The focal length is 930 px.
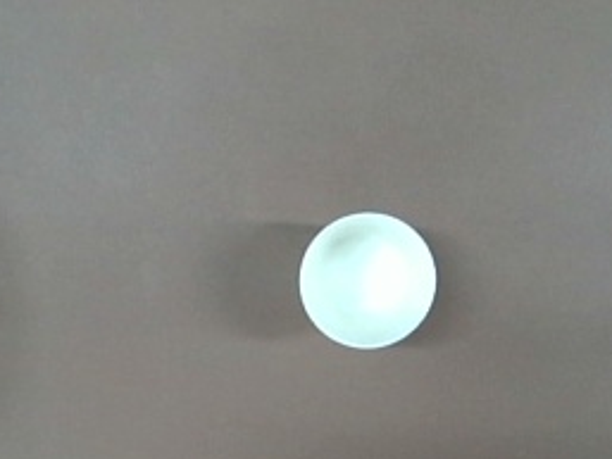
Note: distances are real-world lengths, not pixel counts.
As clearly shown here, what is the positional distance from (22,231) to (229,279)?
5.44 inches

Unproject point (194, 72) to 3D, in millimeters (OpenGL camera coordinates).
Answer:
(-72, 98, -603)

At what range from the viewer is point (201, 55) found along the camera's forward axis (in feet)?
1.978

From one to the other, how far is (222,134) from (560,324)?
0.840 feet

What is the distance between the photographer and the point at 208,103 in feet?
1.981

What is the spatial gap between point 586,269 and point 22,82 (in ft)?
1.266

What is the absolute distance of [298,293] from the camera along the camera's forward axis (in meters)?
0.610

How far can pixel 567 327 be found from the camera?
0.618 m

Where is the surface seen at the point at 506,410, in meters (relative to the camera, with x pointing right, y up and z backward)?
(0.135, -0.123, -0.618)

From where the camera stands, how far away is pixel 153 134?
1.976ft

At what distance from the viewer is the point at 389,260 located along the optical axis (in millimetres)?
537

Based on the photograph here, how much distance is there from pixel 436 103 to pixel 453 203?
6.5 centimetres

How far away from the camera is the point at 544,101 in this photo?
0.614 meters

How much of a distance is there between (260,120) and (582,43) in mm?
211

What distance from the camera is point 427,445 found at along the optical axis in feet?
2.020

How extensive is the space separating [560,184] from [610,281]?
0.241 feet

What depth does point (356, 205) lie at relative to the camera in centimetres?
61.0

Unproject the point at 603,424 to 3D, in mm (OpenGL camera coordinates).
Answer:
(202, -133, -621)
